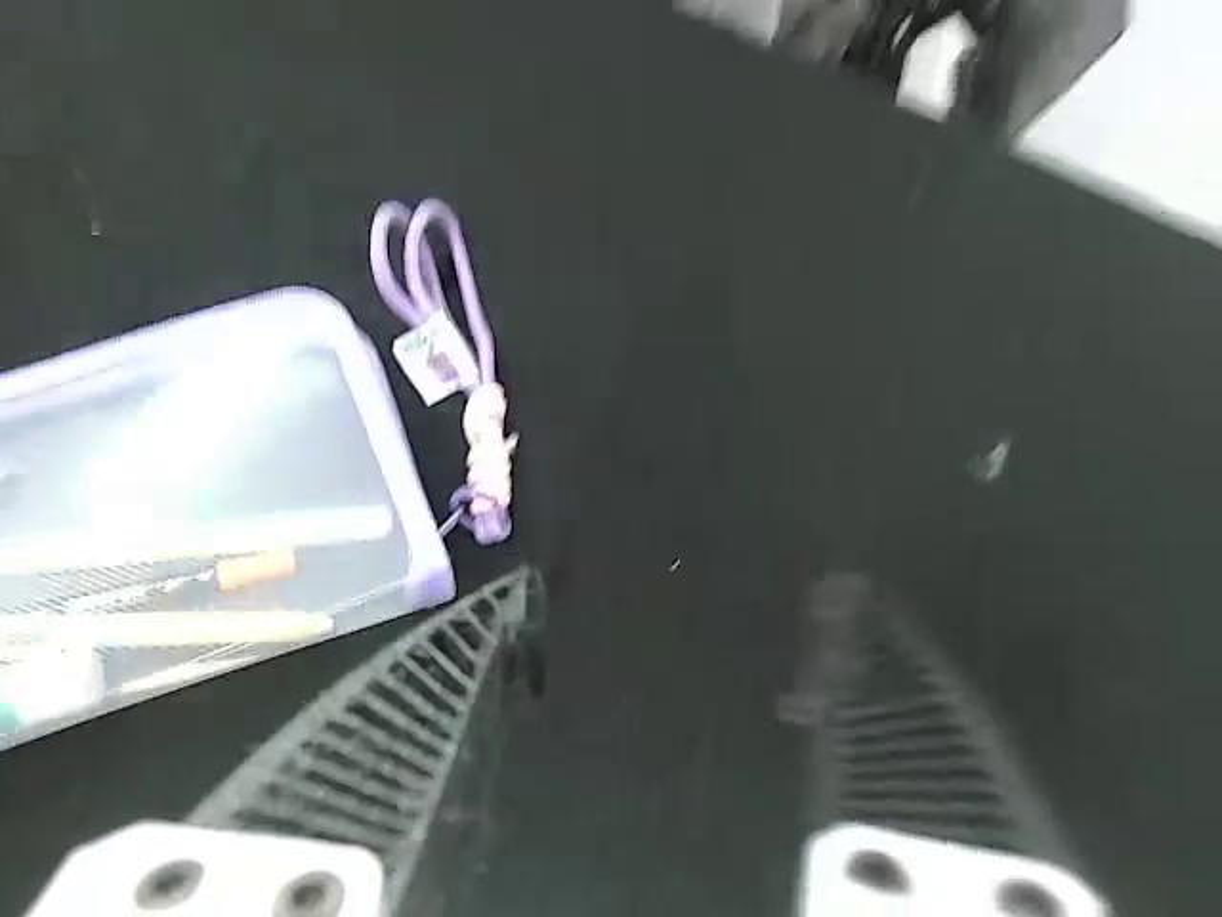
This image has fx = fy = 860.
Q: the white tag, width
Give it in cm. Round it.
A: 3
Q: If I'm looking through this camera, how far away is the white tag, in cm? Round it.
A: 35
